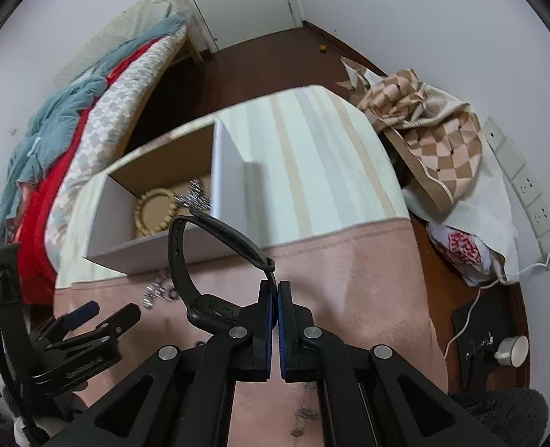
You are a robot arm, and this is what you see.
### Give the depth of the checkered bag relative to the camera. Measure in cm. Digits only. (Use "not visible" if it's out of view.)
48.8

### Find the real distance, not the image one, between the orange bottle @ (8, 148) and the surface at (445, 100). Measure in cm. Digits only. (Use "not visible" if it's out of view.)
not visible

